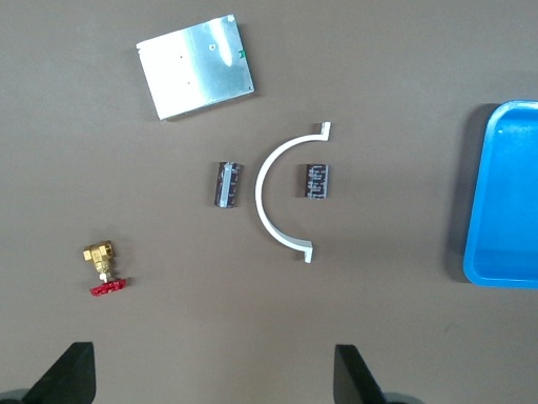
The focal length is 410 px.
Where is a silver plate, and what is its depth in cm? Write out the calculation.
Position in the image: (195, 66)
Edge pixels: (147, 81), (243, 52)
Span in the image = √((243 − 147)² + (81 − 52)²) = 100 px
Real span ≈ 13.0 cm
Distance = focal length × real span ÷ span in the image = 410 × 13.0 ÷ 100 = 53.3 cm
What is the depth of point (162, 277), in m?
0.619
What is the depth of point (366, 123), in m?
0.575
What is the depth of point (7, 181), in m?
0.589
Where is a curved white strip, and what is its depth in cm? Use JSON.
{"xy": [303, 245], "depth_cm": 58.6}
